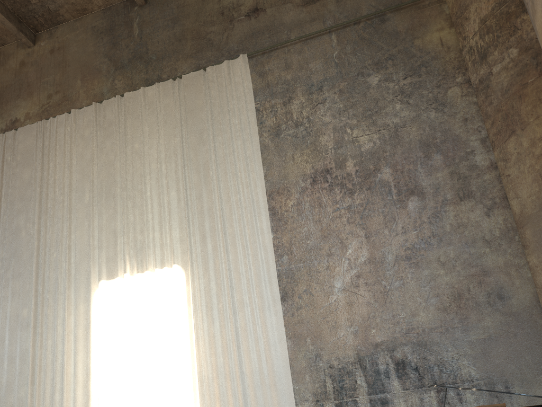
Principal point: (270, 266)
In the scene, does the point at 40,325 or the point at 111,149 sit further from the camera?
the point at 111,149

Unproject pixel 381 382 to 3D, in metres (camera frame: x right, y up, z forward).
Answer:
(1.75, -1.82, 7.33)

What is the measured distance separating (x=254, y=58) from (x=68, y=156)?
460cm

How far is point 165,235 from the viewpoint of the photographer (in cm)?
901

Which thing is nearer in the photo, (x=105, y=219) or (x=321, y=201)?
(x=321, y=201)

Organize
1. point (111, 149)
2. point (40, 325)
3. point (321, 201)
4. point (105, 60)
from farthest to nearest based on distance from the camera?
point (105, 60) → point (111, 149) → point (40, 325) → point (321, 201)

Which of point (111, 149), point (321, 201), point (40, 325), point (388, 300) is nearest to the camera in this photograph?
point (388, 300)

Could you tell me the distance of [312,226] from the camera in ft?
27.5

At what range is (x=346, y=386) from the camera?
7.46 m

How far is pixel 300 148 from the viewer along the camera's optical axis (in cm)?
887

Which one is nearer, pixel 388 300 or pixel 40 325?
pixel 388 300

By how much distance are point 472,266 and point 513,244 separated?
0.70 meters

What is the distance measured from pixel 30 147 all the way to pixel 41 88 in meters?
1.76

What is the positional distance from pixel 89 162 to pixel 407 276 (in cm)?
704

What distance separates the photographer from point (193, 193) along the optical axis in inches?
358

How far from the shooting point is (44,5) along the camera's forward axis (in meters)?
11.2

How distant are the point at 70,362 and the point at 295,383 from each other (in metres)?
4.40

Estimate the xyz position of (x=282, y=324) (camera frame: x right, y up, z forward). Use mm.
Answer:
(193, -985, 7897)

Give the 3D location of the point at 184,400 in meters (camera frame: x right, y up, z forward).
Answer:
(-1.48, -2.29, 7.95)

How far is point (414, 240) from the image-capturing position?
306 inches

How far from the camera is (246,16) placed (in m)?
10.1

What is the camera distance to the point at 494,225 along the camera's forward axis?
7.49 metres

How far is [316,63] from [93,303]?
21.2 feet
